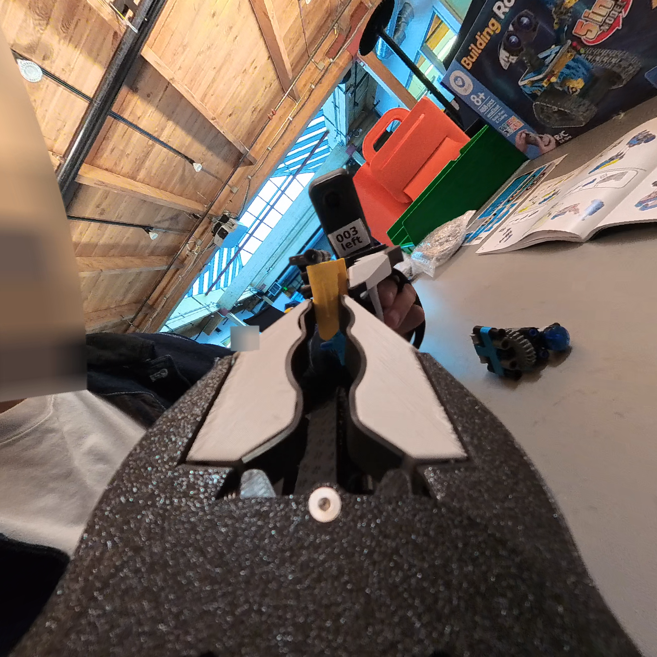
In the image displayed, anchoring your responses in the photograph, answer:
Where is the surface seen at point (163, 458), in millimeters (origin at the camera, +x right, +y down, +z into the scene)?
(-38, 30, 63)

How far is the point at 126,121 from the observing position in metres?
2.83

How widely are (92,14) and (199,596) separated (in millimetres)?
3607

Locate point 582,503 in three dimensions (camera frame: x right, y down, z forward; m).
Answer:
(0.109, 0.075, 0.118)

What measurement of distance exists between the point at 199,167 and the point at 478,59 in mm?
4601

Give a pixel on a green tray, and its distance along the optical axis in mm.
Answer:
(455, 192), 564 mm

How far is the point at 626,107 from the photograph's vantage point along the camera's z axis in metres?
0.34

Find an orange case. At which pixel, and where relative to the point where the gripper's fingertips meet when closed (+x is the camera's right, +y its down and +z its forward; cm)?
(409, 156), offset (21.9, -45.1, 59.5)

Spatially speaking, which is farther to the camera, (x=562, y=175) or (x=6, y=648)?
(x=562, y=175)

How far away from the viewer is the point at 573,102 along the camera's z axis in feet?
1.24

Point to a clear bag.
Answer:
(440, 234)

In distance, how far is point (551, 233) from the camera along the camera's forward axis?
261mm

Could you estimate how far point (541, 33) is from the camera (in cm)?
33.2

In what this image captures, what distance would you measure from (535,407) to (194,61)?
4.39 metres

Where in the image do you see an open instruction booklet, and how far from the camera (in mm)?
[586, 192], 251 mm

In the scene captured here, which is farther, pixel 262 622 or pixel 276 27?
pixel 276 27

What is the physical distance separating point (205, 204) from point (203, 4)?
104.11 inches

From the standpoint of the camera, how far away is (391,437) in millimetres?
68

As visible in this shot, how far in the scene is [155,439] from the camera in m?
0.07

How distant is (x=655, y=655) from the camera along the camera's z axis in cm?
8.1
